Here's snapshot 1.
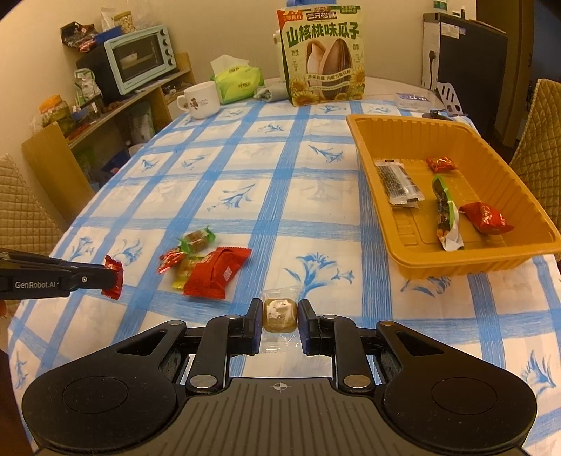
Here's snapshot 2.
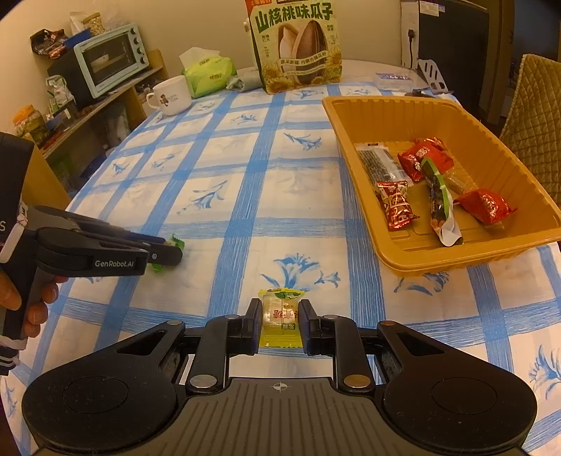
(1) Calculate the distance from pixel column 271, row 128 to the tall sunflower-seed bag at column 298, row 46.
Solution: Approx. 24.2 centimeters.
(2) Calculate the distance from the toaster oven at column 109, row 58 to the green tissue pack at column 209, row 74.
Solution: Approx. 82.4 centimeters.
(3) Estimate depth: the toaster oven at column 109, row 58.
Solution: Approx. 83.6 centimeters.
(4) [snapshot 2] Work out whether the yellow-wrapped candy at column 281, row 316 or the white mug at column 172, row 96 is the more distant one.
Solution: The white mug.
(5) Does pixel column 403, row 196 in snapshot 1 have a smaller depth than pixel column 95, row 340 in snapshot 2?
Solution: No.
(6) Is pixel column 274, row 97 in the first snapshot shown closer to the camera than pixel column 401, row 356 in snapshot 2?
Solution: No.
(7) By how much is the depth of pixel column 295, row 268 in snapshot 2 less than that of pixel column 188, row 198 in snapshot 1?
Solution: 13.7 centimeters.
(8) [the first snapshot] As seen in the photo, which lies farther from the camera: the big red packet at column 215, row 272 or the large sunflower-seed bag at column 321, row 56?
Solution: The large sunflower-seed bag.
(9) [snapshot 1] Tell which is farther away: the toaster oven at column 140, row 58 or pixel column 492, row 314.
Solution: The toaster oven at column 140, row 58.
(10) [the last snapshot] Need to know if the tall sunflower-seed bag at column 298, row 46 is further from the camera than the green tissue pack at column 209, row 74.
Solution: No.
